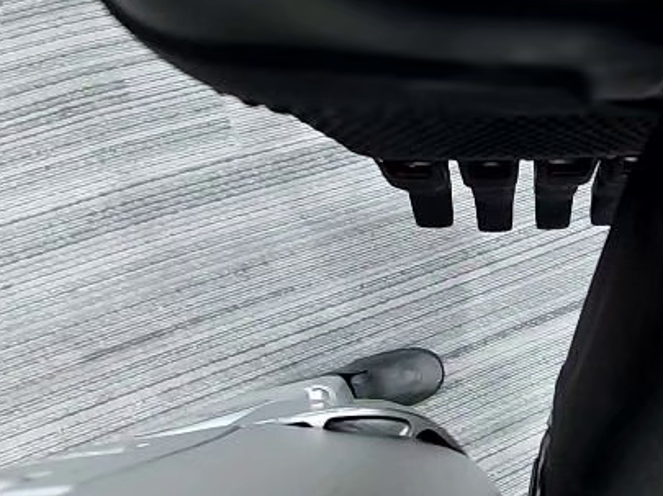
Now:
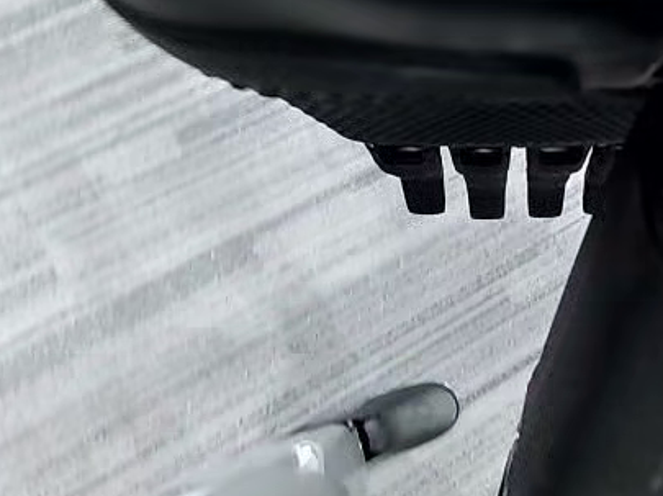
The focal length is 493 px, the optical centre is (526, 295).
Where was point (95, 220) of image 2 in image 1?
hidden
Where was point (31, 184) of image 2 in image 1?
hidden
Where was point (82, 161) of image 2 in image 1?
hidden
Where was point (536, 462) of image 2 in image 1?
on the gripper
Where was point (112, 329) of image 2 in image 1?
[266, 179]
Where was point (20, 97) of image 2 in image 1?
out of view
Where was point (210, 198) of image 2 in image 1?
hidden
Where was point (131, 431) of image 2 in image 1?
[266, 270]
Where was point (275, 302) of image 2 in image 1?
hidden
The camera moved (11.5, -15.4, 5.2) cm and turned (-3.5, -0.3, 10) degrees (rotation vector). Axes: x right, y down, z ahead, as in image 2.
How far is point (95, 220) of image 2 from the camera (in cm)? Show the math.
Match in image 1: hidden, so can't triangulate
Estimated depth ≈ 53.2 cm
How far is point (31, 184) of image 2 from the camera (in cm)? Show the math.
Match in image 1: hidden, so can't triangulate
Estimated depth ≈ 52.2 cm
